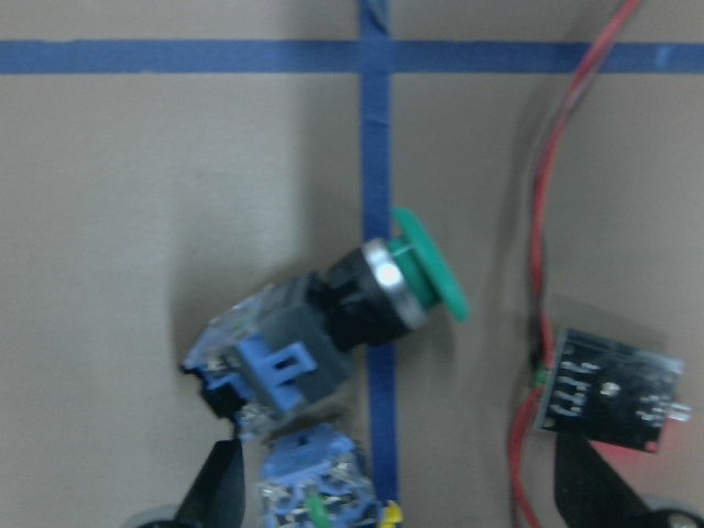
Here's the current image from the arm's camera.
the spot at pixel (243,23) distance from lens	0.159 m
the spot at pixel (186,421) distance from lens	0.179 m
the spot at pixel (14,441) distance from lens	0.173 m
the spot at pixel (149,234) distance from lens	0.167 m
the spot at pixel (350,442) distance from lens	0.163 m
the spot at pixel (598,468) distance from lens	0.124 m
